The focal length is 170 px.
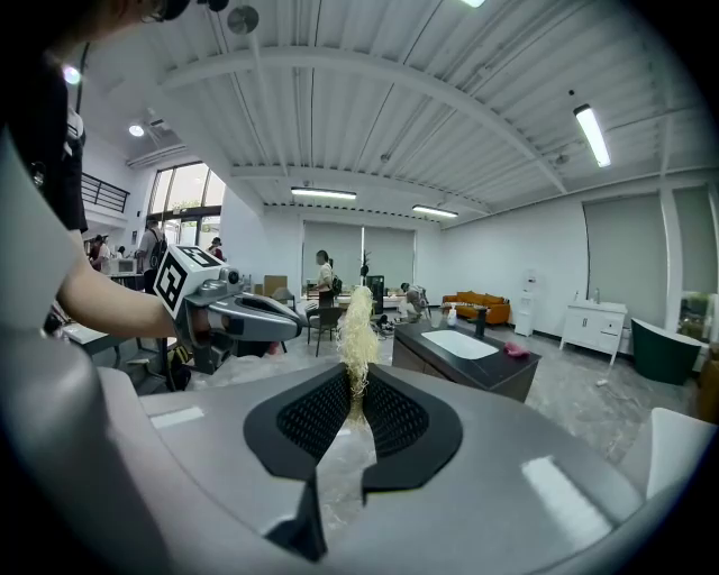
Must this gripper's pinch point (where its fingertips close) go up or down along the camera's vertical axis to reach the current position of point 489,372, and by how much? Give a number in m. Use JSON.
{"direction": "down", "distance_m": 0.314}

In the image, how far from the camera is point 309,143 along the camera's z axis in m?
1.893

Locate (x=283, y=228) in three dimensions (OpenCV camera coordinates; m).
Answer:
(-2.118, -1.452, 4.368)

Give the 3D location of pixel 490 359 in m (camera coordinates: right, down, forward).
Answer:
(0.605, 0.368, 0.633)

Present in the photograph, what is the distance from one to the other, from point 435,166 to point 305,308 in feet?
12.049

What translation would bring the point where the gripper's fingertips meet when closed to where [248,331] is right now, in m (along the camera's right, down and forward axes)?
(-0.118, 0.004, 0.060)

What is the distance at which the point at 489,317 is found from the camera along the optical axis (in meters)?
3.066

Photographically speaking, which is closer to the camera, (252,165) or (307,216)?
(252,165)

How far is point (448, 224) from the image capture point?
490.5 cm

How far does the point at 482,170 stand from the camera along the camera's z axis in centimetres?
213.0

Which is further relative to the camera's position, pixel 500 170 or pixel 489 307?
pixel 489 307

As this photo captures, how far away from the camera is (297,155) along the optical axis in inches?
84.16

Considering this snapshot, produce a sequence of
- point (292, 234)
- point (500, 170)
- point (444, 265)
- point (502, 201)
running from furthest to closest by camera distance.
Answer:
point (444, 265), point (292, 234), point (502, 201), point (500, 170)

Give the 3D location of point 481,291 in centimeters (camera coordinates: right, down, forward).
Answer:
(315.4, 27.6, 386.9)

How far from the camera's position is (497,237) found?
3.410 meters

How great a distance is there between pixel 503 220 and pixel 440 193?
1789 mm

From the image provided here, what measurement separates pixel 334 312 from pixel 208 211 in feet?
16.594

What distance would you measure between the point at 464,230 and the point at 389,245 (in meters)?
2.308

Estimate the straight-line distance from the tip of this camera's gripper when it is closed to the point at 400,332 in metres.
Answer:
1.076

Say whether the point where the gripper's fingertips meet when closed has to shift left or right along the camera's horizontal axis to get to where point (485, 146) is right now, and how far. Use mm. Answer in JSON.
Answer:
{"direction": "right", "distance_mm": 1682}

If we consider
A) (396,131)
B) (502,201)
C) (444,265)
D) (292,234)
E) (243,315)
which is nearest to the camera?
(243,315)

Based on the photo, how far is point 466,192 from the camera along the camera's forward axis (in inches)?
118.58

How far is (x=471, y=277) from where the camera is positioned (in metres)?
4.196

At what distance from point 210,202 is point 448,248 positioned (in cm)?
747.6

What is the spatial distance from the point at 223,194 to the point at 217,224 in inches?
34.68

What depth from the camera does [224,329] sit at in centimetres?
16.1

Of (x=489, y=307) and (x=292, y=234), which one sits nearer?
(x=489, y=307)
